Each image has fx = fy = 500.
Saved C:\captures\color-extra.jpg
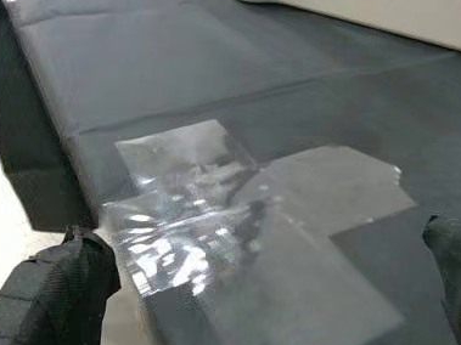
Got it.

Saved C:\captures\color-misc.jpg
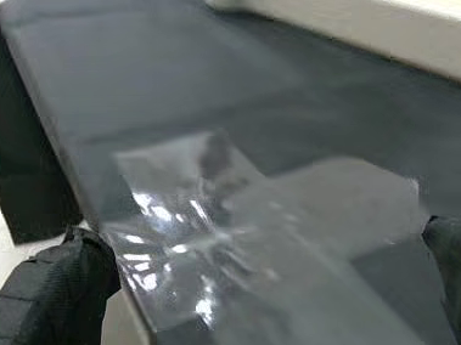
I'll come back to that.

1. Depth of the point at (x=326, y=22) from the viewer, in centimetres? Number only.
37.7
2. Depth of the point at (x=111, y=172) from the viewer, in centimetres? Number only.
21.9
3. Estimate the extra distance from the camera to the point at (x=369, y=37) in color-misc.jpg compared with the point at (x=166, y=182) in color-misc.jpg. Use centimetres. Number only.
14.6
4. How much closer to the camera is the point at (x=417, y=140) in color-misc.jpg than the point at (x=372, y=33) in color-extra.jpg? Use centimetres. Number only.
14.2
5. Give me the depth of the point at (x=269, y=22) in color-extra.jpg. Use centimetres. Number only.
40.2
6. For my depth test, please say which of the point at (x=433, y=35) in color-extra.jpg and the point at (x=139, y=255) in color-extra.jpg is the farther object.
point at (x=433, y=35) in color-extra.jpg
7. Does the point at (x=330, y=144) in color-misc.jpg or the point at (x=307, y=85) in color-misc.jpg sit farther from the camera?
point at (x=307, y=85) in color-misc.jpg
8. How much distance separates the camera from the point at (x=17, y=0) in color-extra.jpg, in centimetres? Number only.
47.5
